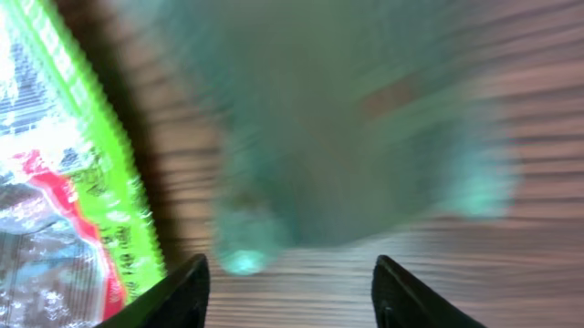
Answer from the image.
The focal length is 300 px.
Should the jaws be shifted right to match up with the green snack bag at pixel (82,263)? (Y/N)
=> N
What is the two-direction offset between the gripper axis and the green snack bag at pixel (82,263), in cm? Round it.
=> The in-plane displacement from the gripper axis to the green snack bag at pixel (82,263) amounts to 9 centimeters left and 2 centimeters down.
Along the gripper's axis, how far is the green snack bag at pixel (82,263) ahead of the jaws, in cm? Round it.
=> The green snack bag at pixel (82,263) is 3 centimeters ahead.
